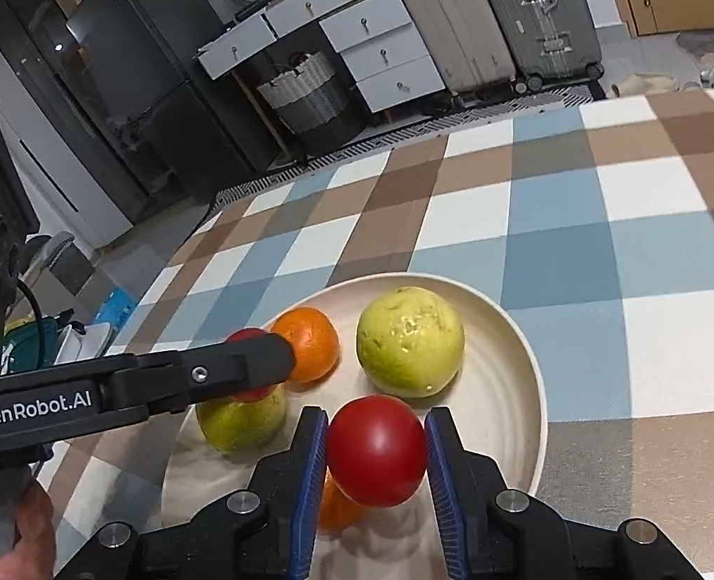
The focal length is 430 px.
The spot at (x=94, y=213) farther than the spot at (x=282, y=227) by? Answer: In this image, the spot at (x=94, y=213) is behind the spot at (x=282, y=227) by roughly 2.49 meters.
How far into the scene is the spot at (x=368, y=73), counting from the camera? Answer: The distance from the camera to the spot at (x=368, y=73) is 1.63 meters.
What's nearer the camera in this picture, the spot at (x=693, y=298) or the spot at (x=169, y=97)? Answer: Of the spot at (x=693, y=298) and the spot at (x=169, y=97), the lower depth value goes to the spot at (x=693, y=298).
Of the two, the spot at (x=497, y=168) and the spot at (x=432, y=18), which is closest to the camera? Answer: Looking at the spot at (x=497, y=168) and the spot at (x=432, y=18), the camera sits closer to the spot at (x=497, y=168).
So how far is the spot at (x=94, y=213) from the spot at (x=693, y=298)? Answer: The real-world distance between the spot at (x=94, y=213) and the spot at (x=693, y=298) is approximately 3.59 meters.
